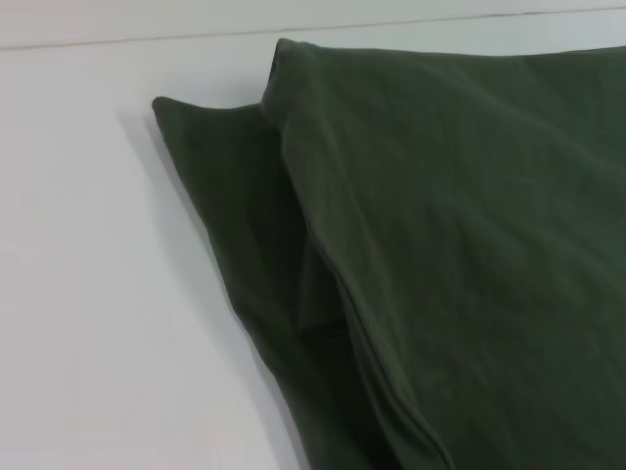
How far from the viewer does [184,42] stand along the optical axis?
12.50 inches

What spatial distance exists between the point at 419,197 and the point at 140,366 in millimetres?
136

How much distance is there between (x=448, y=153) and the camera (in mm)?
282

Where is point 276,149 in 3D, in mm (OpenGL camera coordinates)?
(-14, 41, -271)

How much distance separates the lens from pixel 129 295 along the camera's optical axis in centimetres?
22.9

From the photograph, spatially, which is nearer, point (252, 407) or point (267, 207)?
point (252, 407)

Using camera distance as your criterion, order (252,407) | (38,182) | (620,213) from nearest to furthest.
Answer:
1. (252,407)
2. (38,182)
3. (620,213)

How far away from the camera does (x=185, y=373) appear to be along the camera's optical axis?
0.216 m

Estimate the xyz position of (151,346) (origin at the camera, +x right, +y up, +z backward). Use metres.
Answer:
(-0.057, -0.039, -0.219)

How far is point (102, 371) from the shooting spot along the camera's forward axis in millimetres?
211

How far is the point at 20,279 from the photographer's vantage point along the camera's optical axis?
225 mm

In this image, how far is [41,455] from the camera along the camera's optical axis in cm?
19.2

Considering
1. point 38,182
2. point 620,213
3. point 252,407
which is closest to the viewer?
point 252,407

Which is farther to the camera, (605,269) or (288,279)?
(605,269)

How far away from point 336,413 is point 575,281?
13.1cm

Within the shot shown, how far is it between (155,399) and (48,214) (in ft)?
0.296

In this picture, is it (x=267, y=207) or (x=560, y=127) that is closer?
(x=267, y=207)

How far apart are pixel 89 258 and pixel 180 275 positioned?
3.5 centimetres

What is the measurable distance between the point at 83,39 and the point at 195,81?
0.061 meters

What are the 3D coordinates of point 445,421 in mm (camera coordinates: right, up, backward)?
(50, -66, -216)

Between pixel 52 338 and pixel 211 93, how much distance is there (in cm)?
14.4

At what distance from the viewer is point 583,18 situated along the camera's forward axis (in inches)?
16.42

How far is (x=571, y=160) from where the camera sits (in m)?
0.308
